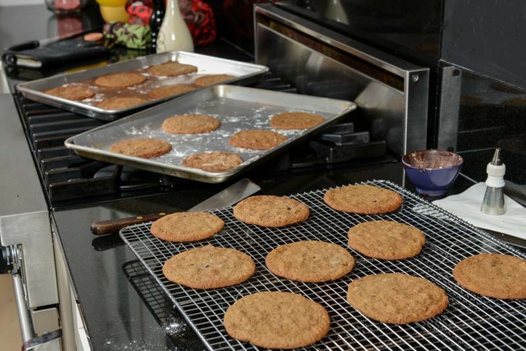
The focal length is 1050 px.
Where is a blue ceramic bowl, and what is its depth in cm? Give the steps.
Pixel: (432, 170)
Opposite edges: (406, 170), (459, 169)
Span in the image = √((459 − 406)² + (170 − 169)²) = 53 px
True span ≈ 8.3 cm
Depth = focal length × true span / span in the image = 1050 × 8.3 / 53 = 164.4 cm
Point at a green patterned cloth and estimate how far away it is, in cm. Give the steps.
Pixel: (128, 35)
Opposite edges: (104, 29), (151, 39)
Span in the image = √((151 − 104)² + (39 − 29)²) = 48 px
True span ≈ 11.7 cm
Depth = focal length × true span / span in the image = 1050 × 11.7 / 48 = 255.9 cm
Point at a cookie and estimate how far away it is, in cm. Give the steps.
Pixel: (397, 298)
Opposite edges: (347, 294), (447, 302)
Span in the image = √((447 − 347)² + (302 − 294)²) = 100 px
True span ≈ 12.5 cm
Depth = focal length × true span / span in the image = 1050 × 12.5 / 100 = 131.2 cm
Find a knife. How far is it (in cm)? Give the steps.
Pixel: (204, 206)
Opposite edges: (92, 232), (259, 187)
Span in the image = √((259 − 92)² + (232 − 187)²) = 173 px
True span ≈ 26.4 cm
Depth = focal length × true span / span in the image = 1050 × 26.4 / 173 = 160.2 cm
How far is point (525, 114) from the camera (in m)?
1.525
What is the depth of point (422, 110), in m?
1.710
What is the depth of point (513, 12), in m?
1.515
